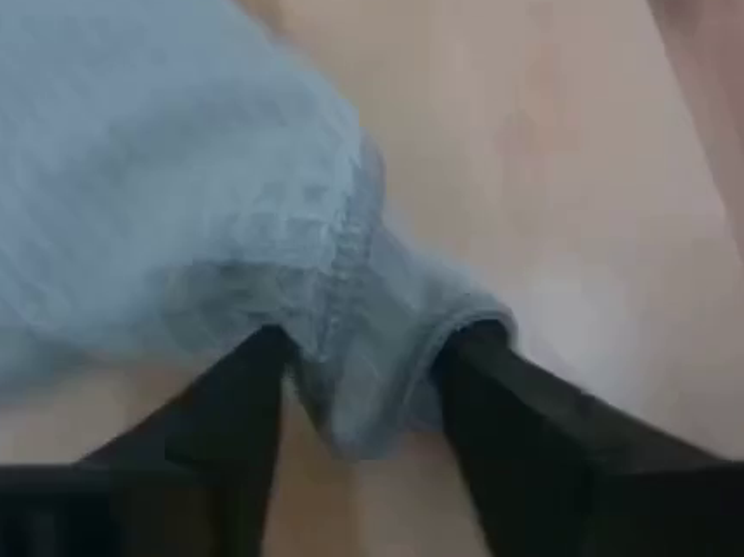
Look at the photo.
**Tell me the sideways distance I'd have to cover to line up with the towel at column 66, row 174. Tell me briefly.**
It's 2.4 inches to the left.

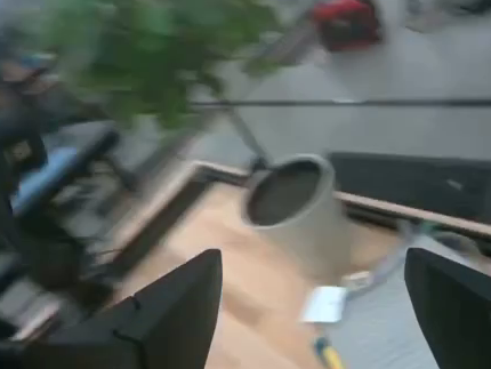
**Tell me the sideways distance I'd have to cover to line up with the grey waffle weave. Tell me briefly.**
It's 2.9 inches to the right.

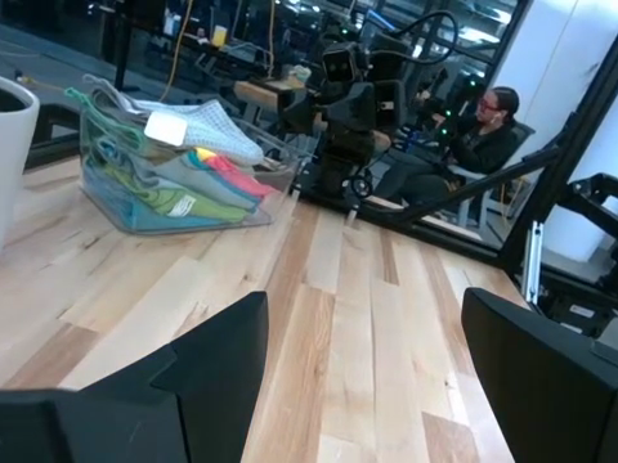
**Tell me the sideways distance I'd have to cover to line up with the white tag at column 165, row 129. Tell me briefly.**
It's 6.7 inches to the left.

